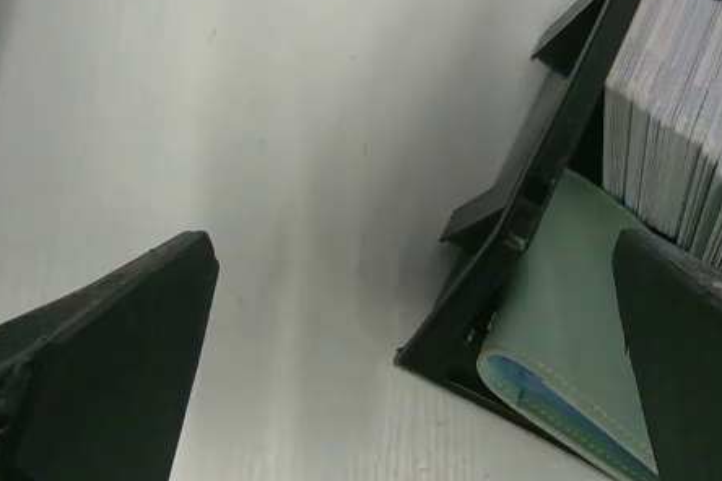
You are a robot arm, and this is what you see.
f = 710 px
Question: Fingertips to the pale green snap wallet located at (552, 358), what's the distance? Answer in a sentence.
Answer: The Euclidean distance from the gripper fingertips to the pale green snap wallet located at (552, 358) is 7.3 cm.

